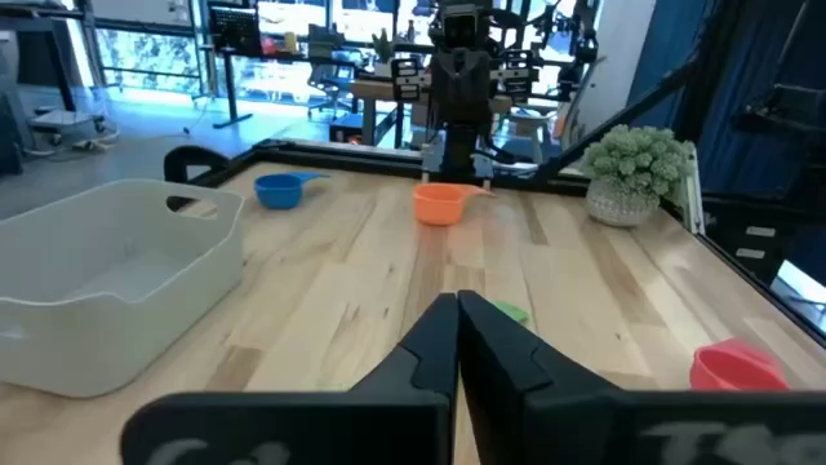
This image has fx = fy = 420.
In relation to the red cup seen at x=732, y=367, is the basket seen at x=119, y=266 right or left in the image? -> left
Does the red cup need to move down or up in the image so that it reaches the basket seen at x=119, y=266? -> up
